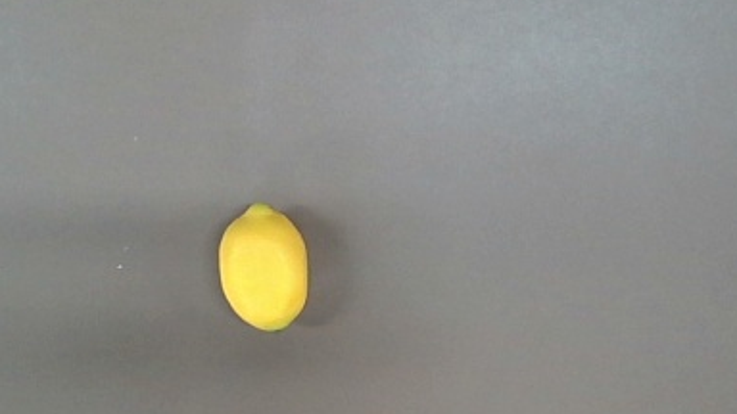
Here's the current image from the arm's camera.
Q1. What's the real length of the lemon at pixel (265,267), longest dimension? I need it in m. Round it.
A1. approximately 0.09 m

